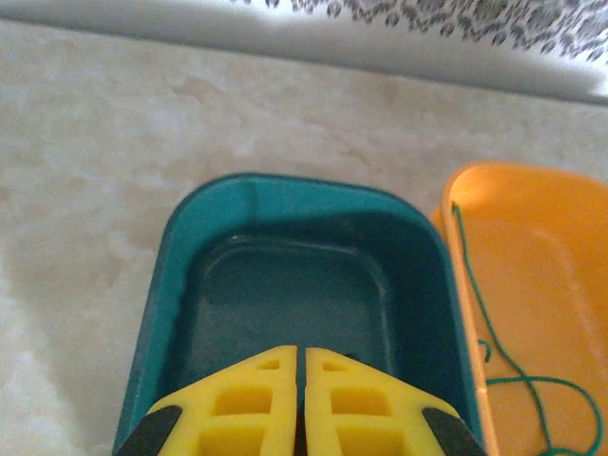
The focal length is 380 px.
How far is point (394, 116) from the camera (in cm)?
36.3
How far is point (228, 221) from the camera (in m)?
0.242
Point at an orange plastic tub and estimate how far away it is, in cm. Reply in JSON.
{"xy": [535, 220], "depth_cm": 31.0}
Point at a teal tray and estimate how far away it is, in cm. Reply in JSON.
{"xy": [271, 260], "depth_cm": 26.4}
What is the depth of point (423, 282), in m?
0.232
